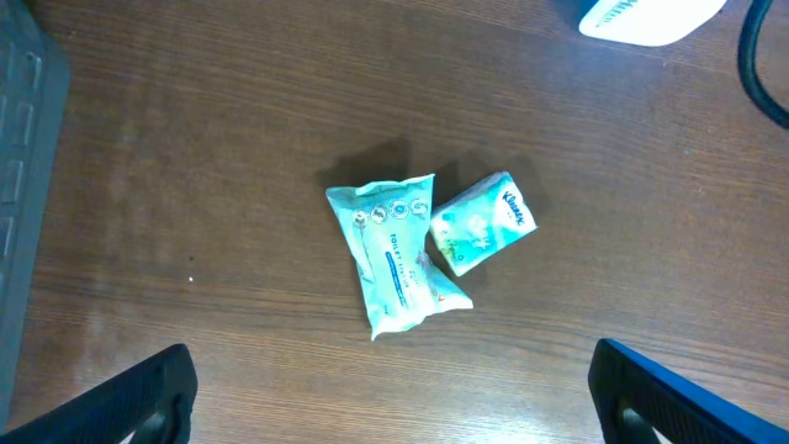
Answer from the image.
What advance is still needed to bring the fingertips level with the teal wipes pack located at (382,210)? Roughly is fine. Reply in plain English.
Looks like 20 cm.
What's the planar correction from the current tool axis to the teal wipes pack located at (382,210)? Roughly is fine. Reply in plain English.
Move the gripper 1 cm left and 5 cm down.
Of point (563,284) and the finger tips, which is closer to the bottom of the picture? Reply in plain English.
The finger tips are closer to the bottom edge than point (563,284).
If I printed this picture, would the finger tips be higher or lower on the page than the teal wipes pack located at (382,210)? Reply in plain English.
The finger tips are lower in the picture.
